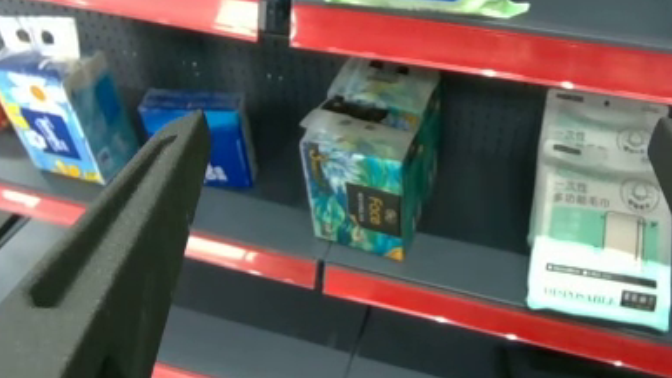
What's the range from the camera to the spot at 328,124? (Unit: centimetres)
69.1 cm
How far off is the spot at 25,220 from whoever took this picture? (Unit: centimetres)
138.9 cm
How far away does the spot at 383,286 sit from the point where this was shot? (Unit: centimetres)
76.4 cm
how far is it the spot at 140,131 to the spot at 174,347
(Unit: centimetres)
39.2 cm
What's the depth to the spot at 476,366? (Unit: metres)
1.037 m
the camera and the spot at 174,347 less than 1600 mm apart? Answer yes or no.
Yes
